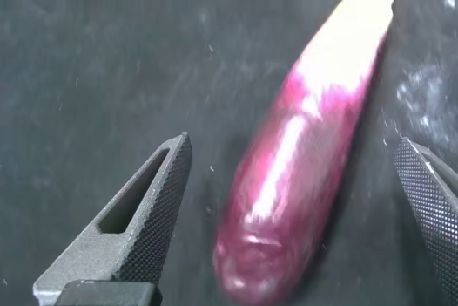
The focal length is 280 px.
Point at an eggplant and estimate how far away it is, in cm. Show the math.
Location: (288, 192)
Endpoints: (259, 132), (345, 161)
Size in pixels = √((345 - 259)² + (161 - 132)²) = 91 px
Actual size ≈ 3.8 cm
Distance from the camera = focal length · actual size / size in pixels = 280 · 3.8 / 91 = 11.7 cm
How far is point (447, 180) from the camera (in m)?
0.098
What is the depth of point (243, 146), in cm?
15.0
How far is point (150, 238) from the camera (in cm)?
8.6
